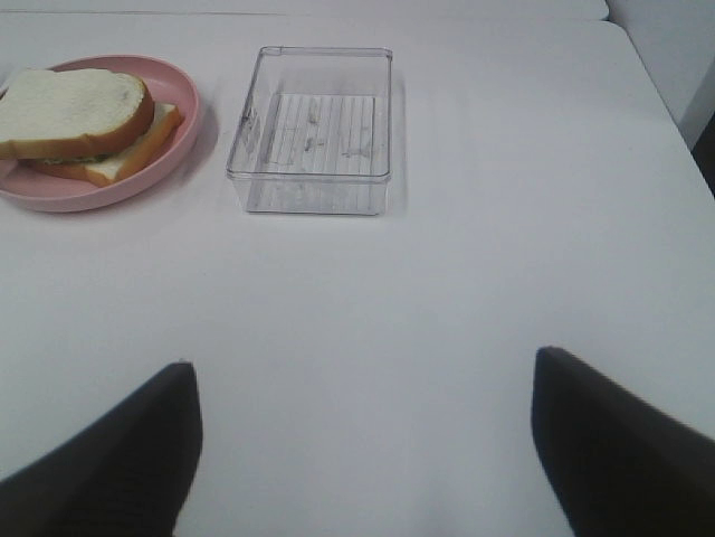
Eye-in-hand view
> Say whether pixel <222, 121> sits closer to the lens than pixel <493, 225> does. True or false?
false
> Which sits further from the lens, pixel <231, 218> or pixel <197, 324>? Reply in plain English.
Farther: pixel <231, 218>
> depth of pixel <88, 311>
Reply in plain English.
Looks like 16.4 inches.
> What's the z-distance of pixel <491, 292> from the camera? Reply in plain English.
Somewhere near 16.5 inches.
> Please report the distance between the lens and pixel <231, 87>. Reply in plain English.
Roughly 23.3 inches from the viewpoint.
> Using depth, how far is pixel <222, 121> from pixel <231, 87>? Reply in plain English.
Straight line: 2.2 inches.
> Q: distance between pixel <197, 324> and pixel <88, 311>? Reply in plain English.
~3.3 inches
